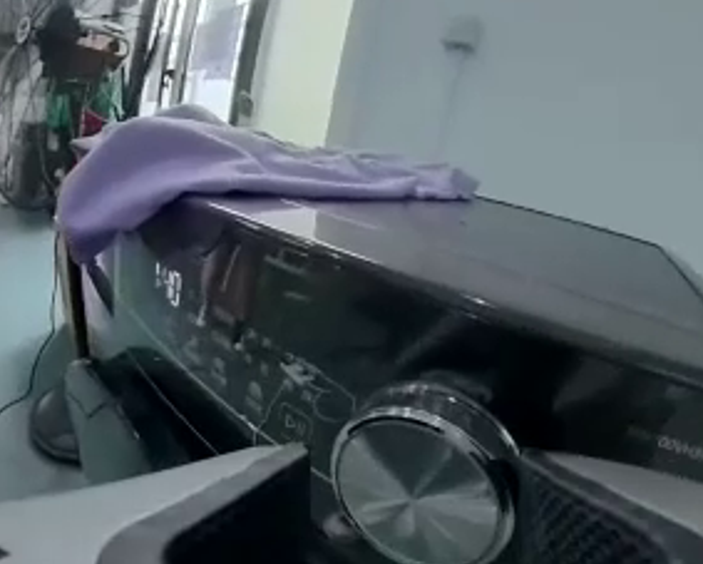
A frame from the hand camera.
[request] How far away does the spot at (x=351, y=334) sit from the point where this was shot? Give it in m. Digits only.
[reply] 0.133
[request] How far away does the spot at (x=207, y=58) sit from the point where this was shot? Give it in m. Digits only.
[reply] 1.991
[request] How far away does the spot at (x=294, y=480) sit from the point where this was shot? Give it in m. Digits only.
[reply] 0.093
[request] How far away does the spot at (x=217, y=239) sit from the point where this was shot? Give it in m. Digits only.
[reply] 0.175
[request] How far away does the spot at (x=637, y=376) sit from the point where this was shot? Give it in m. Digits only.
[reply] 0.083
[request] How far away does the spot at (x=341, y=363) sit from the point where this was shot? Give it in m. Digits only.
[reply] 0.138
